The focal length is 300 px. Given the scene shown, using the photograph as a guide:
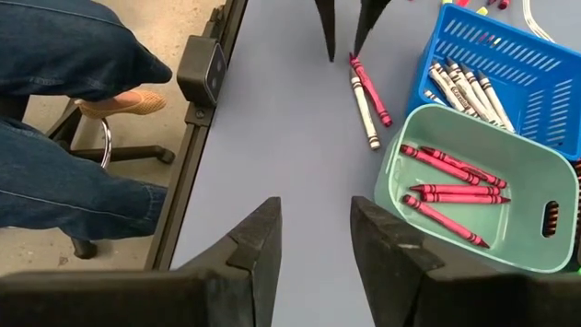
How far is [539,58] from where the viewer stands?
298mm

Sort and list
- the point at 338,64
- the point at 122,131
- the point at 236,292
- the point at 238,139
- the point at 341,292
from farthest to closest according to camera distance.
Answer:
the point at 122,131, the point at 338,64, the point at 238,139, the point at 341,292, the point at 236,292

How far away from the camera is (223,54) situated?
0.921 feet

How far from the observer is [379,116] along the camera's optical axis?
30.5cm

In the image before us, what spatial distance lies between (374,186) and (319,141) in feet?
0.23

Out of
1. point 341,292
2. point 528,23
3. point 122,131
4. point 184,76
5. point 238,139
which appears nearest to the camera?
point 184,76

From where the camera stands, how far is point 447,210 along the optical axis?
0.949 feet

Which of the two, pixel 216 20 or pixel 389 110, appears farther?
pixel 389 110

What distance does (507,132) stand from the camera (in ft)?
0.82

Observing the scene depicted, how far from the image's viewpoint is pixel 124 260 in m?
0.98

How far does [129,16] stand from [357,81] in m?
1.20

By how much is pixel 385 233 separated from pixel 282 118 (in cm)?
23.4

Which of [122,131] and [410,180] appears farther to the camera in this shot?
[122,131]

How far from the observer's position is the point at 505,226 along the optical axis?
289mm

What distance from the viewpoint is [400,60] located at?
0.33 metres

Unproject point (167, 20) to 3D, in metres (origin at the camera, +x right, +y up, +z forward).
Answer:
(-0.480, 0.556, 1.165)

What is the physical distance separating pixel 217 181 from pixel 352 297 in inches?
6.30

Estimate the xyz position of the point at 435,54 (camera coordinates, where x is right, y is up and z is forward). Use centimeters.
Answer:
(16.2, 12.1, 33.3)

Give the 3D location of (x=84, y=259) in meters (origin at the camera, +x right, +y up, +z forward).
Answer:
(-0.655, -0.304, 0.947)

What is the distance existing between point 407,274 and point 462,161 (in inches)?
10.87

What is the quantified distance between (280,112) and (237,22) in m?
0.11

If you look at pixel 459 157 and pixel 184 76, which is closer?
pixel 184 76

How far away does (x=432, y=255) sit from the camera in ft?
0.21
